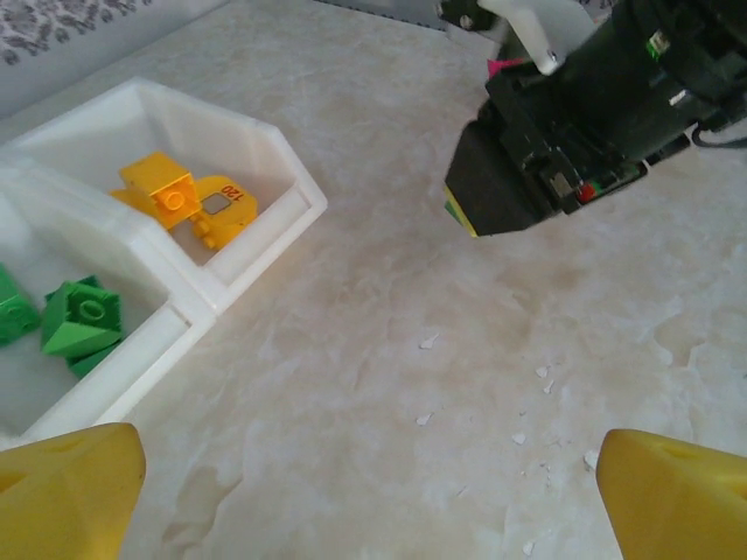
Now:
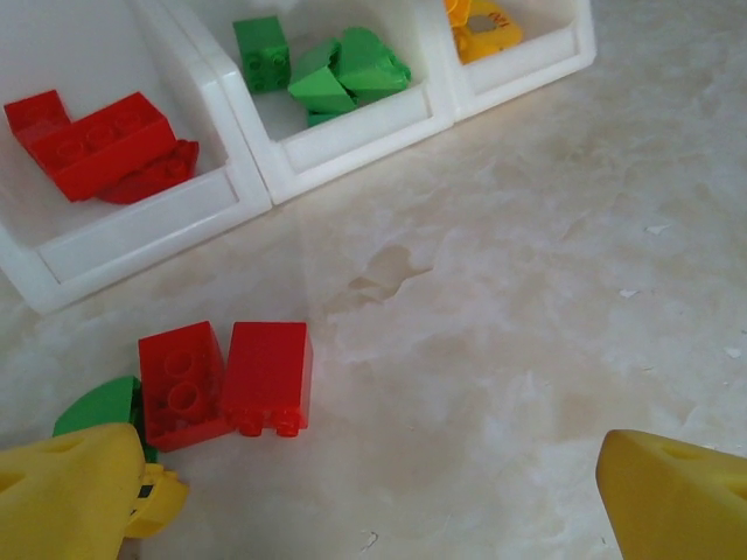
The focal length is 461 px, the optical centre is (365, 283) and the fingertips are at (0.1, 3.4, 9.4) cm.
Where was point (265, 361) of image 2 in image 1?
out of view
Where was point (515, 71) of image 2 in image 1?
[259, 246]
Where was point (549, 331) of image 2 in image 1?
[368, 496]
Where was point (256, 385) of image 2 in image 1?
out of view
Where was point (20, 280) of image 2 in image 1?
out of view
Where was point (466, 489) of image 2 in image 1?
out of view
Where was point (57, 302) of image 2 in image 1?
out of view
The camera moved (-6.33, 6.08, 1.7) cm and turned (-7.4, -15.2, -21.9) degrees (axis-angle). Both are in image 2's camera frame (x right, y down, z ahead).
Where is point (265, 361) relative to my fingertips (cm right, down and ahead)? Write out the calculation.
Match in image 1: out of view, so can't triangulate
Estimated depth ~ 19.0 cm
Right of the camera = (x - centre x) * depth / focal length = (265 - 365) * 19.0 / 461 = -4.1 cm
Down from the camera = (y - centre y) * depth / focal length = (361 - 283) * 19.0 / 461 = 3.2 cm
From the fingertips = (right, down, depth) - fingertips = (-4.1, 3.2, 19.0) - (0.1, 3.4, 9.4) = (-4.2, -0.2, 9.6) cm
Would closing now pinch that exact spot? no
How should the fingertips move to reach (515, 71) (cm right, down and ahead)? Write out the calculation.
Match in image 1: (259, 246)
Lens distortion: small
With the camera's turn undone = (259, 246) rotated by (7.4, 15.2, 21.9) degrees = (412, 173)
Parallax in x = 412 - 515 = -103 px
Pixels from centre = 412 - 365 = 47 px
Depth = (focal length * move right - pixels from centre * move ahead) / parallax = (461 * (-6.33) - 47 * 1.7) / (-103) = (-2918.13 - 79.9) / (-103) = -2998.03 / (-103) = 29.1 cm
Right of the camera = (x - centre x) * depth / focal length = (515 - 365) * 29.1 / 461 = 9.5 cm
Down from the camera = (y - centre y) * depth / focal length = (71 - 283) * 29.1 / 461 = -13.4 cm
From the fingertips = (right, down, depth) - fingertips = (9.5, -13.4, 29.1) - (0.1, 3.4, 9.4) = (9.4, -16.8, 19.7) cm
Would closing now pinch that exact spot? no
